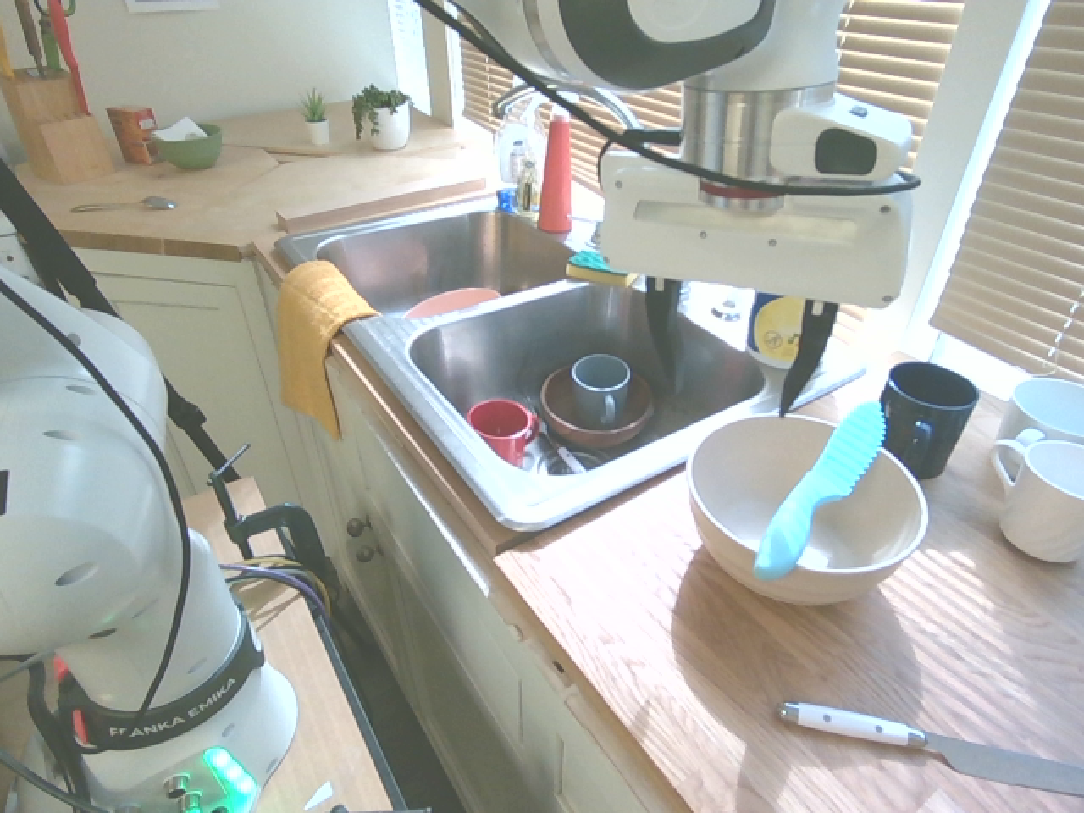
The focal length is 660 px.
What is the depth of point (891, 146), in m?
0.346
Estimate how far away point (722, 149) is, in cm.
37.8
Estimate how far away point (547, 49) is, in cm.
34.0
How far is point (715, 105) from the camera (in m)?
0.368
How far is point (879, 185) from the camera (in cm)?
36.2
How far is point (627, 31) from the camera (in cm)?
30.0
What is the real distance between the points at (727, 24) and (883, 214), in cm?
14.1
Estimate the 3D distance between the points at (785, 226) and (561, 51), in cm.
17.3
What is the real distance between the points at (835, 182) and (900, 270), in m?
0.065
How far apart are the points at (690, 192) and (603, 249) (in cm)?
7.8
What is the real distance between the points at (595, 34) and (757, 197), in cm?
14.7
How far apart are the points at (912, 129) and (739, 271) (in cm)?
12.1
